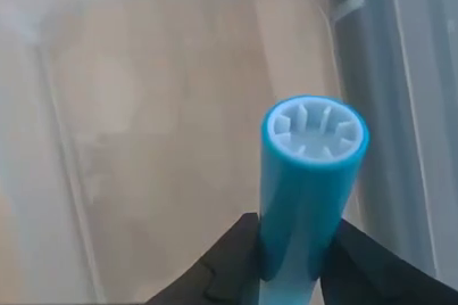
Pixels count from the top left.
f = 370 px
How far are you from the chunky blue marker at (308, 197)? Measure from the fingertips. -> about 0.04 metres
